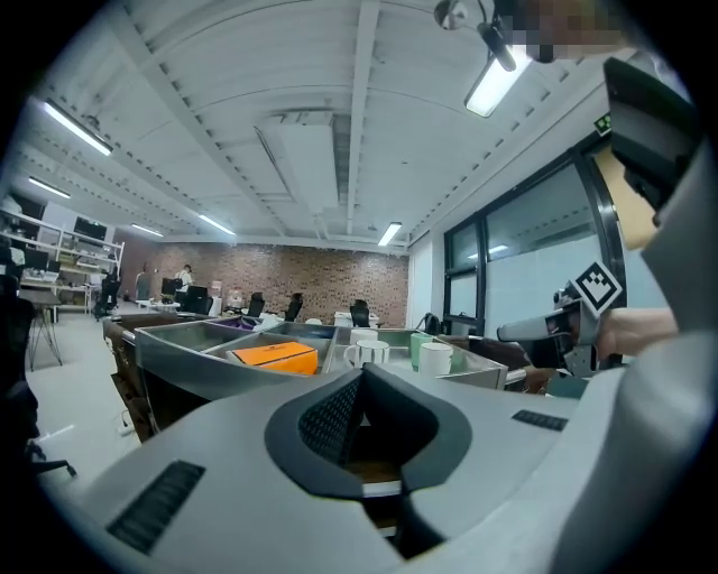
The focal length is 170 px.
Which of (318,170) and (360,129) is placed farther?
(318,170)

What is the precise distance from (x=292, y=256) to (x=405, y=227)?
298.2 cm

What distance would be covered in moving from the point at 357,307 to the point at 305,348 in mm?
2960

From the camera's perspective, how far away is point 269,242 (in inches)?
165.10

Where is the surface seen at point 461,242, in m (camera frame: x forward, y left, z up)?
(2.937, -1.928, 0.795)

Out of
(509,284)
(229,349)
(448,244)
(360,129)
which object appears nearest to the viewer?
(229,349)

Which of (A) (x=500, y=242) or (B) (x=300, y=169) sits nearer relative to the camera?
(B) (x=300, y=169)

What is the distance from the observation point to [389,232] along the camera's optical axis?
3117mm

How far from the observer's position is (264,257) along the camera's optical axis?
416.5 cm

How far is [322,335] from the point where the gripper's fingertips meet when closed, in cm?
61.0

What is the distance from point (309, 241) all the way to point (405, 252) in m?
2.633

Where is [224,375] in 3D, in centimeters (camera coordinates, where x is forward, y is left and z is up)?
(20.3, 21.2, -14.2)

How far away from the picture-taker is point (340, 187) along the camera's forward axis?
2.525m

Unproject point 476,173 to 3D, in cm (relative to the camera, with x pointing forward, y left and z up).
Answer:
(176.3, -153.1, 148.2)

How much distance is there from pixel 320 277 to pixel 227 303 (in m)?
2.664

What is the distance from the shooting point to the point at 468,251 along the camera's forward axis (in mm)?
2746

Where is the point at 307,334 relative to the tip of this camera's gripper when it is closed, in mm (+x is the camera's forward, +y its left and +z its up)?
(560, 230, -158)

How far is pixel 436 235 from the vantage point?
3362 millimetres

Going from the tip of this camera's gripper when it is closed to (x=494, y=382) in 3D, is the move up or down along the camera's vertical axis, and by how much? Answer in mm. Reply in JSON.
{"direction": "down", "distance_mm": 133}

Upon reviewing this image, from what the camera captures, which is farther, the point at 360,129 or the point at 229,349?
the point at 360,129

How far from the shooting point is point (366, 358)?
0.359 metres

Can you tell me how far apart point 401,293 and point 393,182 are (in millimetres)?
2950

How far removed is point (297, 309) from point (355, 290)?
1667 mm

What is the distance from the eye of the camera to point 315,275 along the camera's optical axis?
4.325m

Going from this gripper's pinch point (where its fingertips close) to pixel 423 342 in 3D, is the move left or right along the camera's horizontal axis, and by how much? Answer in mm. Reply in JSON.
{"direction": "right", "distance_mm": 182}

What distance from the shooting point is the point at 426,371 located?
35.1cm

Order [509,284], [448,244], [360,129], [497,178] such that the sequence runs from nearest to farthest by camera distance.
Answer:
[360,129] → [497,178] → [509,284] → [448,244]
